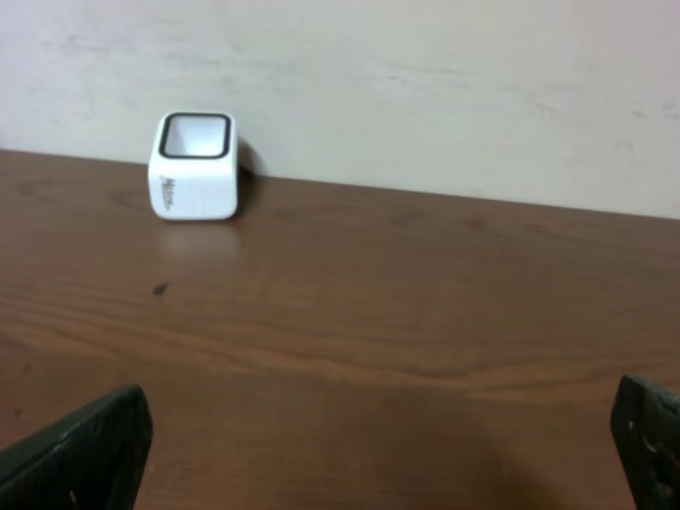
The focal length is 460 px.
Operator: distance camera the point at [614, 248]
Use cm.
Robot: 51.0 centimetres, roughly.
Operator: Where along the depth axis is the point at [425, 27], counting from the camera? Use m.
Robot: Close to 0.495 metres.
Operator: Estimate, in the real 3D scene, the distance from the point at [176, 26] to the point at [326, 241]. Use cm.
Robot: Close to 30.1 centimetres.
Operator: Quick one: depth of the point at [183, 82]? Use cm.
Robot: 56.4 centimetres from the camera.
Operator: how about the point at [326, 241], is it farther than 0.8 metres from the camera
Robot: no
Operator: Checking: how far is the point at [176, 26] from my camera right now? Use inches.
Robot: 20.9 inches.
